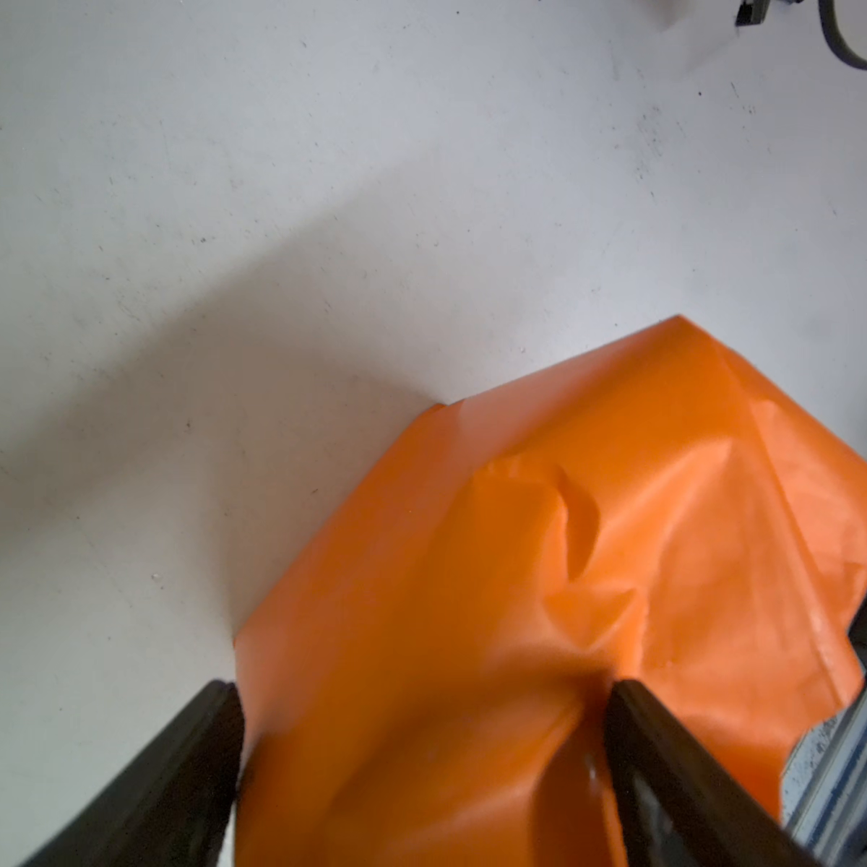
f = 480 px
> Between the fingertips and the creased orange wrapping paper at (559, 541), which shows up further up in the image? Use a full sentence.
In the image, the creased orange wrapping paper at (559, 541) appears further up.
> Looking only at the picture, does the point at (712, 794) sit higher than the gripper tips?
Nope.
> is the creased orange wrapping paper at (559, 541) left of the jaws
nope
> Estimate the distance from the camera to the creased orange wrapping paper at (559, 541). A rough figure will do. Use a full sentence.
Measured from the camera, the creased orange wrapping paper at (559, 541) is 0.09 metres away.
